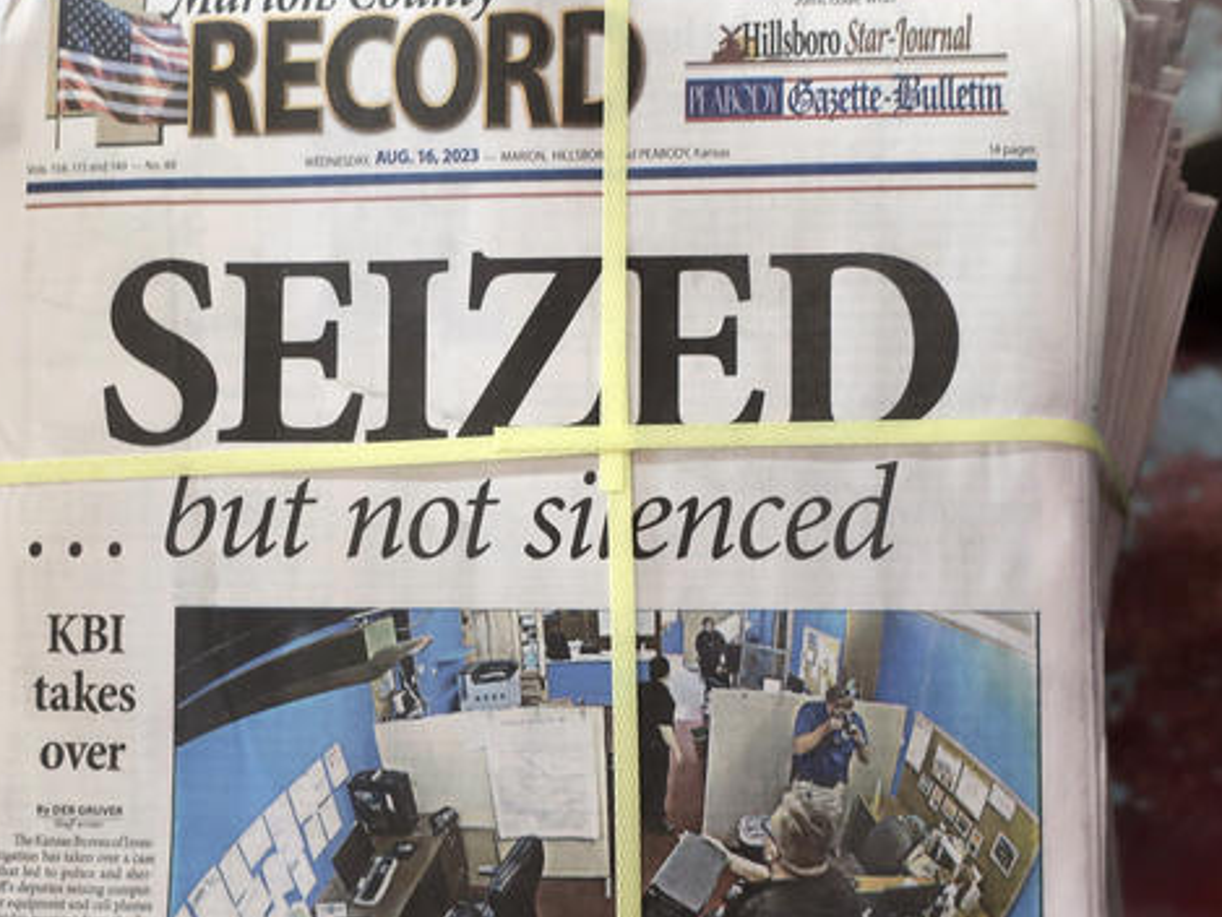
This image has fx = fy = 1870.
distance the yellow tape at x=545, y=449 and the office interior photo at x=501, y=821 Roughly 3.8 inches.
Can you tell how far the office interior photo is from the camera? Roughly 19.1 inches.
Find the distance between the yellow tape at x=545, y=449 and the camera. Roughly 18.9 inches.
